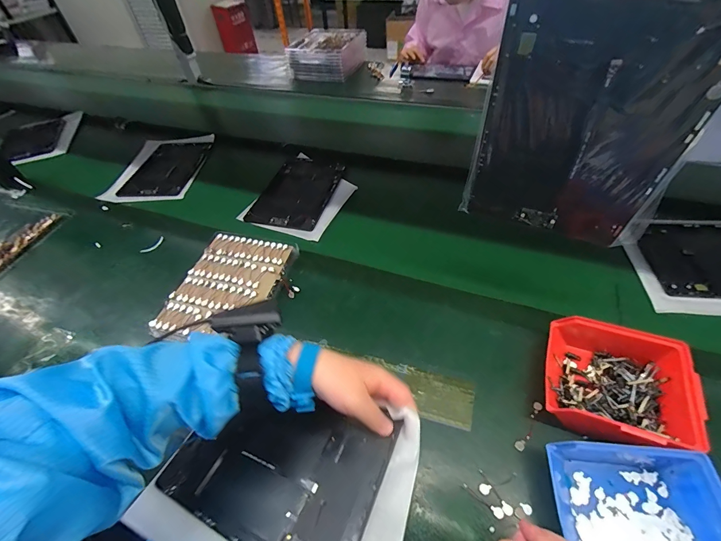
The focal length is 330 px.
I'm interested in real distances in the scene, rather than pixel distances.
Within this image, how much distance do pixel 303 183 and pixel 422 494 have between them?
61.7cm

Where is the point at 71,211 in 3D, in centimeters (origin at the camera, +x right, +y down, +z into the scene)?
(-64.6, -13.2, 73.4)

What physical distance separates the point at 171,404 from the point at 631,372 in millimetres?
513

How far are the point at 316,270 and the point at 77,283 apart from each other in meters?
0.446

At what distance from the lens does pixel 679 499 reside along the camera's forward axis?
330mm

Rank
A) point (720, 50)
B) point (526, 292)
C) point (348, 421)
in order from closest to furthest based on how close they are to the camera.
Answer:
point (720, 50) < point (348, 421) < point (526, 292)

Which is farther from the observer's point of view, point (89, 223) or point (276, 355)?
point (89, 223)

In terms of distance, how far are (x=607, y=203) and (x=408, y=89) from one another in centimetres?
92.5

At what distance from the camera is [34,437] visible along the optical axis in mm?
231

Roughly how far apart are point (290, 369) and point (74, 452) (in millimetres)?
168

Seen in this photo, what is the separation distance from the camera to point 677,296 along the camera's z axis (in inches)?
19.15

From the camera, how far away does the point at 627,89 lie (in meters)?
0.245

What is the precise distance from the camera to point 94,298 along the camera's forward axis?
1.882 ft

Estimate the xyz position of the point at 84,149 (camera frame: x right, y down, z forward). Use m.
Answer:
(-0.838, -0.366, 0.995)

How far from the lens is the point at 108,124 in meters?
1.007

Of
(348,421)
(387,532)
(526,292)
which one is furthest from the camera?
(526,292)

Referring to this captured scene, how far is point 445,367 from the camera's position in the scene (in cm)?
44.1

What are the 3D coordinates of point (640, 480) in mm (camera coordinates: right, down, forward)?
(298, 223, 349)

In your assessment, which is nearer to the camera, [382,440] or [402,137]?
[382,440]

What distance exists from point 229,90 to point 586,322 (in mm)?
1322

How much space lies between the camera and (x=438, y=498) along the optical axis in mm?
355

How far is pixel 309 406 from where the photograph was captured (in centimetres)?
33.2

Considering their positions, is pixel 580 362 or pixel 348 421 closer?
pixel 348 421
